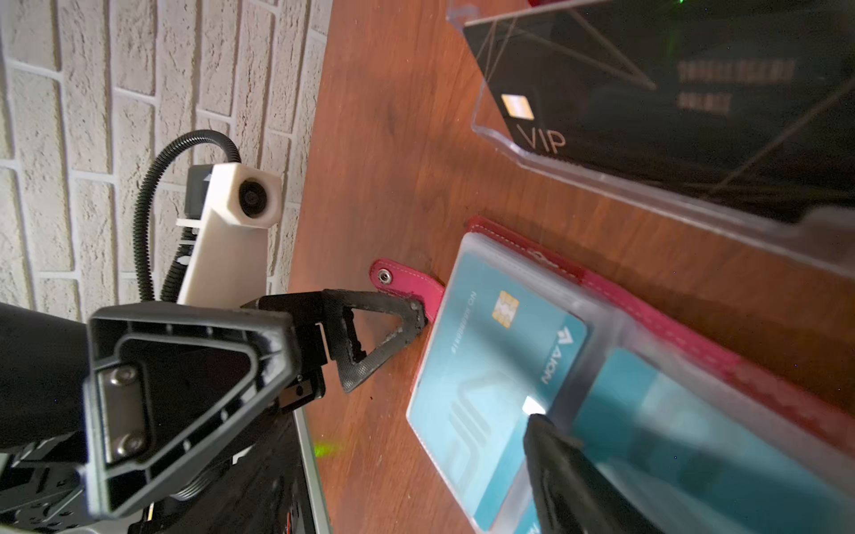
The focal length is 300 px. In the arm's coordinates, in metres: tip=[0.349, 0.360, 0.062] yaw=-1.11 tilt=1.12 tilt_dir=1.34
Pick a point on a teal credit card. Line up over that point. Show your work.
Teal credit card: at (506, 343)
Going straight down, the gripper lands at: (487, 410)
Gap right in the image: about 0.011 m
Gap up in the image: about 0.025 m
Image right, in the arm's axes = (cos(yaw), sin(yaw)) = (cos(-1.11), sin(-1.11)) = (0.445, -0.896)
Image up, in the arm's axes = (-sin(yaw), cos(yaw)) = (0.896, 0.445)
Move = gap right * image right + gap up * image up = 0.011 * (0.445, -0.896) + 0.025 * (0.896, 0.445) = (0.027, 0.001) m
Target = tip + move = (0.349, 0.360) + (0.027, 0.001) = (0.376, 0.361) m
Length of the move = sqrt(0.027^2 + 0.001^2) = 0.027 m
Lined up before the move (within 0.02 m)? 0.027 >= 0.02, so no
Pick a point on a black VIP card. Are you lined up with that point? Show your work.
Black VIP card: at (693, 97)
Going straight down, the gripper lands at: (487, 410)
Gap right in the image: about 0.070 m
Gap up in the image: about 0.072 m
Image right, in the arm's axes = (cos(yaw), sin(yaw)) = (cos(-1.11), sin(-1.11)) = (0.445, -0.896)
Image up, in the arm's axes = (-sin(yaw), cos(yaw)) = (0.896, 0.445)
Move = gap right * image right + gap up * image up = 0.070 * (0.445, -0.896) + 0.072 * (0.896, 0.445) = (0.096, -0.031) m
Target = tip + move = (0.349, 0.360) + (0.096, -0.031) = (0.445, 0.329) m
Length of the move = sqrt(0.096^2 + (-0.031)^2) = 0.101 m
Lined up (within 0.02 m)? 0.101 >= 0.02, so no
